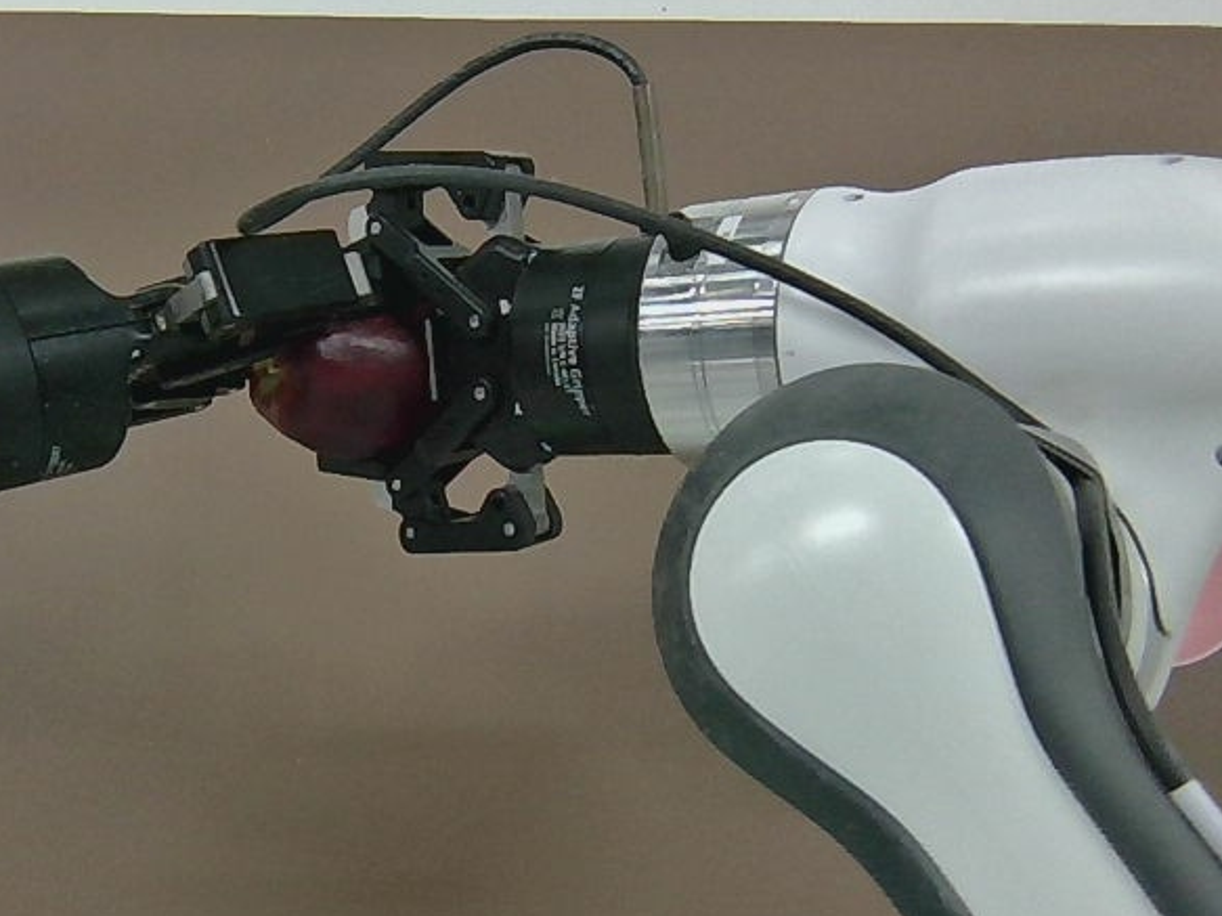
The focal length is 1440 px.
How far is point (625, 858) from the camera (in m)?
0.858
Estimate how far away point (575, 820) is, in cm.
85.9
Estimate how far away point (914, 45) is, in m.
0.932
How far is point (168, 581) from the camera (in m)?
0.884
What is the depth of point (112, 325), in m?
0.474
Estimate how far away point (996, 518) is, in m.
0.306
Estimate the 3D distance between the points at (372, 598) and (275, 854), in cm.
16.4
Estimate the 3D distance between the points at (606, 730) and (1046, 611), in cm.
57.3
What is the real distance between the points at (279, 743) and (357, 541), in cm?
13.1
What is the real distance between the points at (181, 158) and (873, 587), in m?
0.727
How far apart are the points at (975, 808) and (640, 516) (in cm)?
59.1
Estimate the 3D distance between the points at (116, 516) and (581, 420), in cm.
48.0
